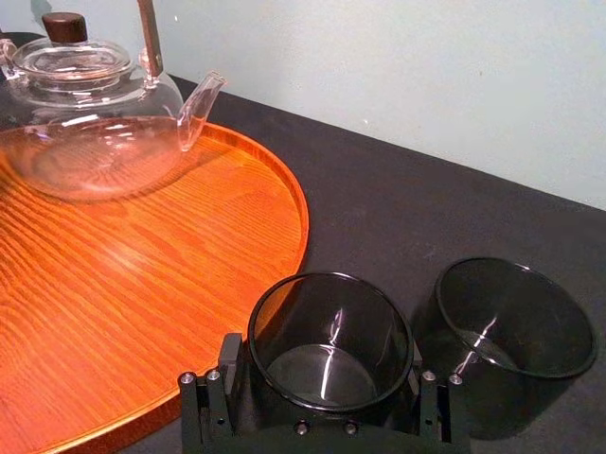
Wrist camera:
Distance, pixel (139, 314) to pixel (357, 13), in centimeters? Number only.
34.3
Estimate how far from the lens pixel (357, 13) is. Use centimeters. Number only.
37.0
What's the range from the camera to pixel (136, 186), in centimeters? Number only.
29.3
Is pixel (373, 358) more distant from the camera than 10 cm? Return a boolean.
True
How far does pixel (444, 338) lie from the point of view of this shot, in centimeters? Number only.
16.6
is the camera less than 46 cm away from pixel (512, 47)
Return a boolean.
True
